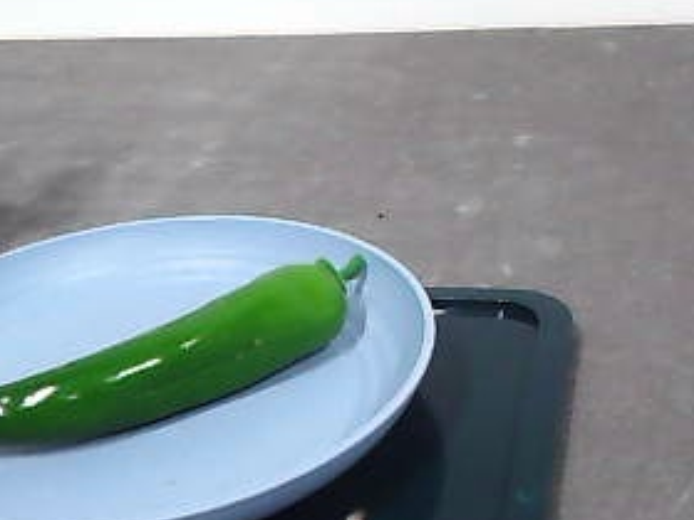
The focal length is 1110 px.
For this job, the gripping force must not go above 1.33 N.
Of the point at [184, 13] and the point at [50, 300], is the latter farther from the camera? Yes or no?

No.

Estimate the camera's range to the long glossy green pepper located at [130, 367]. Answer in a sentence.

The camera depth at the long glossy green pepper located at [130, 367] is 13.8 in.

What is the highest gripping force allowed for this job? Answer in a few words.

1.33 N

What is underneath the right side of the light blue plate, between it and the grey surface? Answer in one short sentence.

A dark tray is under the right side of the plate.

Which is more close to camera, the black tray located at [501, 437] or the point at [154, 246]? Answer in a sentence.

In the comparison between the black tray located at [501, 437] and the point at [154, 246], the closer to the camera is the black tray located at [501, 437].

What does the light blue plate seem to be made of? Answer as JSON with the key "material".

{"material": "plastic"}

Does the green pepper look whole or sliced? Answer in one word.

Whole

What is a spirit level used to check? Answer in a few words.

Whether a surface is level

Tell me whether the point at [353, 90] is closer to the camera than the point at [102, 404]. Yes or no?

No.

